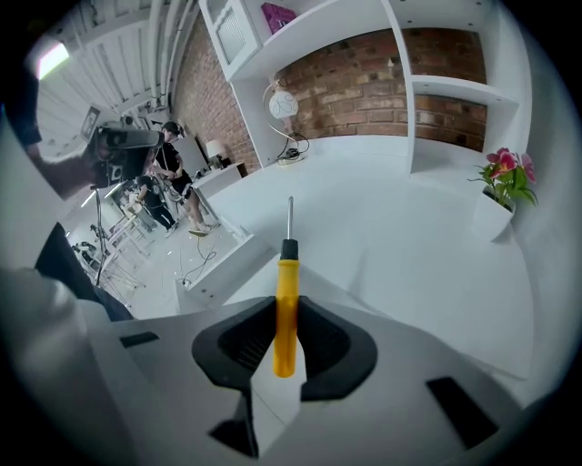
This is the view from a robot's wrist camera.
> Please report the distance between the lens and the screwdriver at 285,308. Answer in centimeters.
10.3 centimeters
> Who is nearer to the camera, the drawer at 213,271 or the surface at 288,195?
The drawer at 213,271
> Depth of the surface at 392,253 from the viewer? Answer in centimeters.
16.8 centimeters
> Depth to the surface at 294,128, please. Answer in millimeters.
785 millimeters
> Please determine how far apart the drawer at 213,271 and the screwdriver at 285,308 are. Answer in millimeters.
292 millimeters
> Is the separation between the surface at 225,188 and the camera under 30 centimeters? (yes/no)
No
